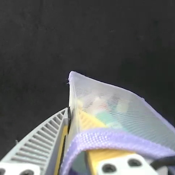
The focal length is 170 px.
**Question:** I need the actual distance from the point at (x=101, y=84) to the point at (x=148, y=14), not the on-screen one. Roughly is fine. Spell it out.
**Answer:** Fifteen centimetres

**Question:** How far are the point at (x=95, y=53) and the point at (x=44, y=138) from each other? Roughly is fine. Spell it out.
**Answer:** Twenty-one centimetres

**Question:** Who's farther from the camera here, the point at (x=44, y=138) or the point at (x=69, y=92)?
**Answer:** The point at (x=69, y=92)

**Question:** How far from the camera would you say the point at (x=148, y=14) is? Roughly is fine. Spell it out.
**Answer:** Thirty centimetres

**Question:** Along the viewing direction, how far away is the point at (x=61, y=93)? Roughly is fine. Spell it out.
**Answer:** Twenty-eight centimetres

